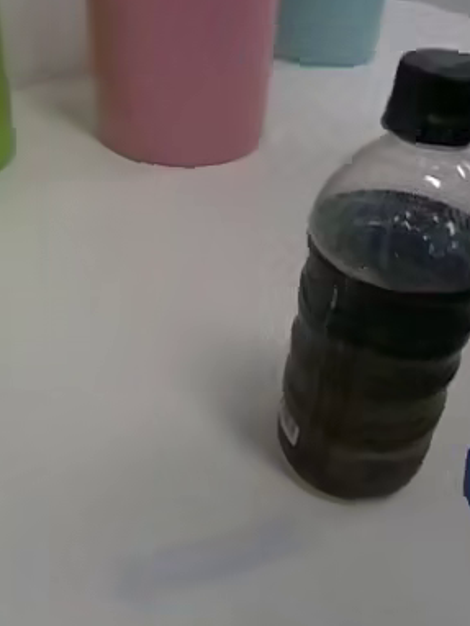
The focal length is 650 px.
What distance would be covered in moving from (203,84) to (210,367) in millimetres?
249

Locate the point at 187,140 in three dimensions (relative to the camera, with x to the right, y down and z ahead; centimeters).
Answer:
(-3.9, -14.0, 51.7)

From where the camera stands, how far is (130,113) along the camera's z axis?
1.680 feet

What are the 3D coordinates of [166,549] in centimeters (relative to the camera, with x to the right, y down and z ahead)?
(-2.8, 9.7, 26.7)

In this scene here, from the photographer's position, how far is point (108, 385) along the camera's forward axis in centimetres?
33.6

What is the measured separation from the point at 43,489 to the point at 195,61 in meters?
0.333

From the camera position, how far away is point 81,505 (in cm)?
28.0

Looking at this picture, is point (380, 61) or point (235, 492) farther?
point (380, 61)

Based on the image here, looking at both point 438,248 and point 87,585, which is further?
point 87,585

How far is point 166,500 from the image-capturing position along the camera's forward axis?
28.4cm

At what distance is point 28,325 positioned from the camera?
37.1 cm

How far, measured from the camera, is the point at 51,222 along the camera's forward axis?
1.498ft

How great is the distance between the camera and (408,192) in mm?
210

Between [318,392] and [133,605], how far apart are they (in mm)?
108

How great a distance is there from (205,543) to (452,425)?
0.139 metres

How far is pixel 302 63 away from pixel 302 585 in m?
0.631

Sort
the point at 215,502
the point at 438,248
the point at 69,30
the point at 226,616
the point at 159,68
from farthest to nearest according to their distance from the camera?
1. the point at 69,30
2. the point at 159,68
3. the point at 215,502
4. the point at 226,616
5. the point at 438,248

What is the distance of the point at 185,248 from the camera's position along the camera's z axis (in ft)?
1.439

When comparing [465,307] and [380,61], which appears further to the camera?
[380,61]

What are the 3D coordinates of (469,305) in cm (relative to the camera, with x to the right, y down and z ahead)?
(8.1, -0.3, 22.3)

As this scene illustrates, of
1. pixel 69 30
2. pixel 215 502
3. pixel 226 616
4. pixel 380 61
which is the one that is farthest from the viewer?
pixel 380 61

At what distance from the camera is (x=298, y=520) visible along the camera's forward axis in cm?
27.9

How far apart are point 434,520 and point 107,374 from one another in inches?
6.90
